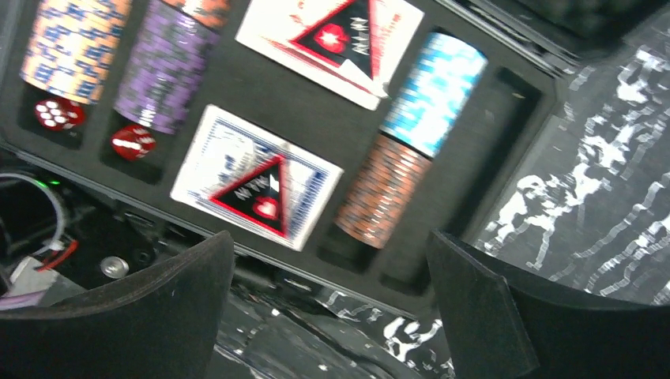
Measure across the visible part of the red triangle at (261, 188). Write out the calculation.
True span ≈ 4.7 cm
Edges: (246, 219), (278, 155)
Apparent span = √((278 - 246)² + (219 - 155)²) = 72 px
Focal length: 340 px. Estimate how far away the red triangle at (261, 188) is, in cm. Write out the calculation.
Distance = focal length × true span / apparent span = 340 × 4.7 / 72 = 22.2 cm
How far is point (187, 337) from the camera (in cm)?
10.0
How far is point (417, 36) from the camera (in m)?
0.211
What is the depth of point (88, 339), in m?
0.060
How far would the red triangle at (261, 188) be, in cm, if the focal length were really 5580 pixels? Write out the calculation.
Distance = focal length × true span / apparent span = 5580 × 4.7 / 72 = 364.2 cm
